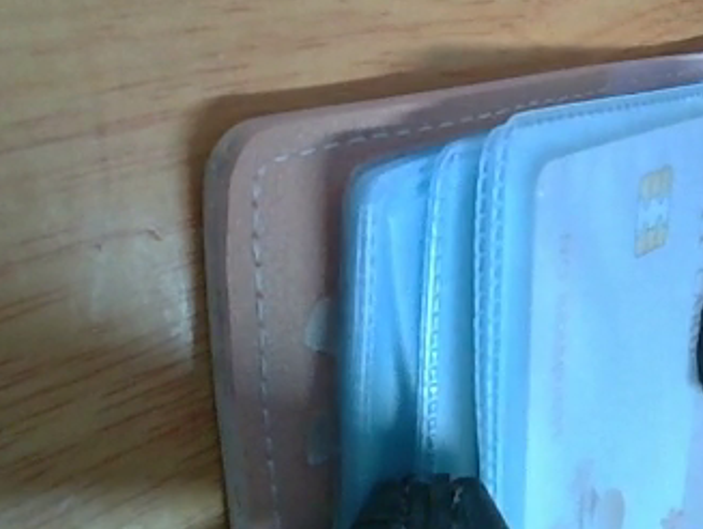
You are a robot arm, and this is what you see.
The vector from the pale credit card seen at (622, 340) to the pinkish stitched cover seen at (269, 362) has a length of 5 cm.
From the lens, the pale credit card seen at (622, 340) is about 11 cm away.
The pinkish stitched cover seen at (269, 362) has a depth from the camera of 8 cm.
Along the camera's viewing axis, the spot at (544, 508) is 11 cm out.
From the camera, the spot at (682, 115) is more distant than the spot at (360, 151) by 3 cm.
